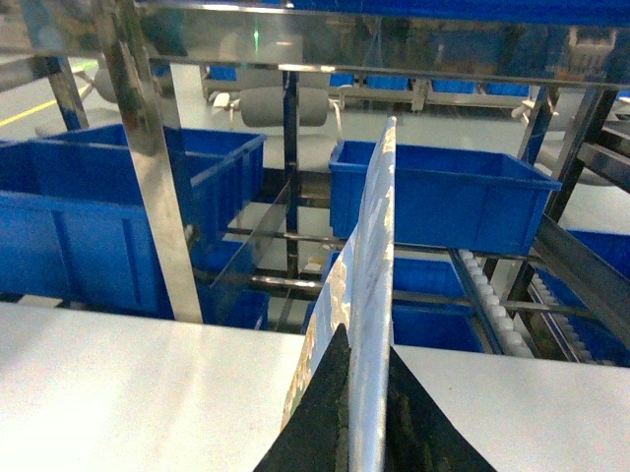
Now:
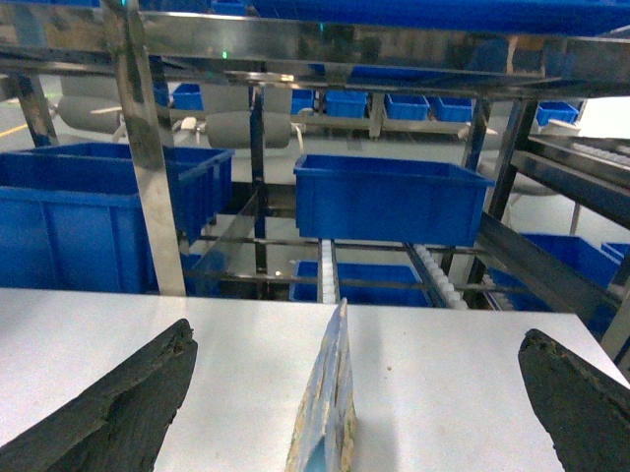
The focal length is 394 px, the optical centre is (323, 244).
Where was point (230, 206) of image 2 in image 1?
[262, 194]
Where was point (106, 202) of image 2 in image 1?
[118, 212]
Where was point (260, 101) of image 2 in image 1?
[294, 78]
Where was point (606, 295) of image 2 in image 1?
out of view
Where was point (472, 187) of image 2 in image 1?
[533, 189]
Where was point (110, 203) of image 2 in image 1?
[122, 213]
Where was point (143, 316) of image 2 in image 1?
[153, 347]
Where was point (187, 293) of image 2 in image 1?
[204, 318]
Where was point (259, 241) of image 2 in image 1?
[290, 236]
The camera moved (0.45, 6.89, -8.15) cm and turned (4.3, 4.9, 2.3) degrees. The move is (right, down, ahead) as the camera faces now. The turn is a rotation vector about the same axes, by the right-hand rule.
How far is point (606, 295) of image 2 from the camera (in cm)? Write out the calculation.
Same point in image 1: out of view, so can't triangulate
Estimated depth ≈ 63.0 cm
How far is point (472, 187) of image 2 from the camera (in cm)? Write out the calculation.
Same point in image 1: (533, 189)
Lens distortion: small
Corrected for the turn = (533, 189) rotated by (-4.3, -4.9, -2.3) degrees = (488, 213)
Disparity in y = 213 - 187 = 26 px
Pixels from centre = 213 - 244 = -31 px
Depth = (focal length * move down - pixels from centre * move ahead) / disparity = (394 * 6.89 - (-31) * (-8.15)) / 26 = (2714.66 - 252.65) / 26 = 2462.01 / 26 = 94.7 cm
